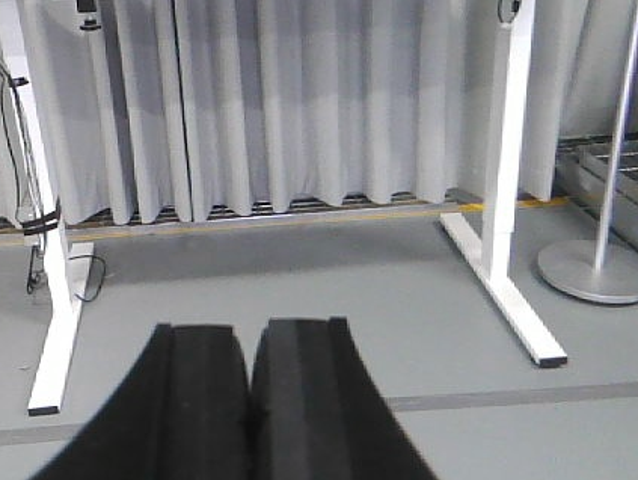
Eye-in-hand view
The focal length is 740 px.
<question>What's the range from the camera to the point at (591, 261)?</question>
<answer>about 1.94 metres</answer>
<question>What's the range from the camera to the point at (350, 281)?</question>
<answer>about 1.91 metres</answer>
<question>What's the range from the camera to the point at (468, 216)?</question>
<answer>about 2.22 metres</answer>
